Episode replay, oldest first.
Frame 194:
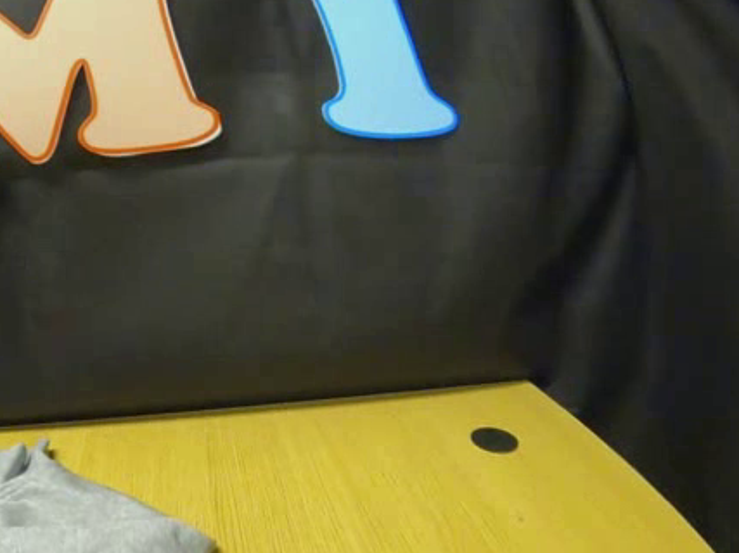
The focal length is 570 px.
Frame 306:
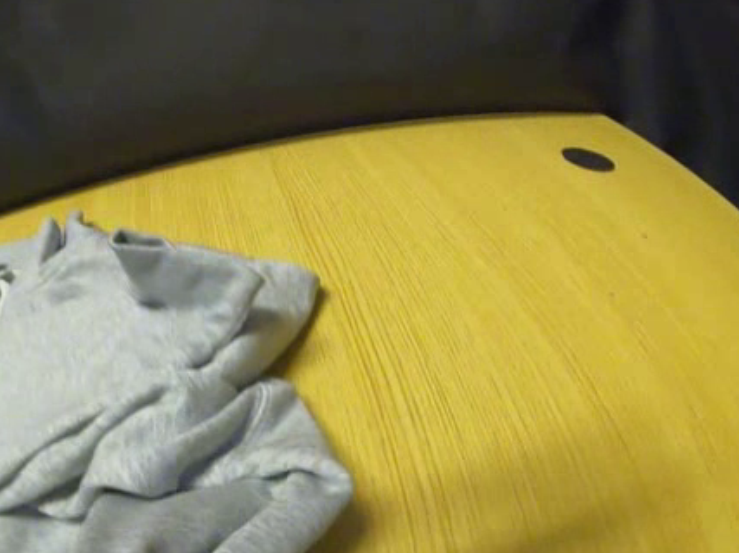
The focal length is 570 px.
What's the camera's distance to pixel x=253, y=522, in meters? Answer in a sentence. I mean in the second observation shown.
Looking through the camera, pixel x=253, y=522 is about 0.181 m away.
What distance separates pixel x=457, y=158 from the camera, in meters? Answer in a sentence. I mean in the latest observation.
Pixel x=457, y=158 is at a depth of 0.569 m.
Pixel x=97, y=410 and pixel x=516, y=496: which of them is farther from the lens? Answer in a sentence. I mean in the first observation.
Comparing pixel x=97, y=410 with pixel x=516, y=496, the object at greater depth is pixel x=97, y=410.
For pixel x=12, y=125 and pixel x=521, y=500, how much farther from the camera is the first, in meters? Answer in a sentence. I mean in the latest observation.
From the camera, pixel x=12, y=125 is more distant than pixel x=521, y=500 by 0.218 m.
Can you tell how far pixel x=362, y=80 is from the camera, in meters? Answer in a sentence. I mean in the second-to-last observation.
Pixel x=362, y=80 lies at roughly 0.663 m from the camera.
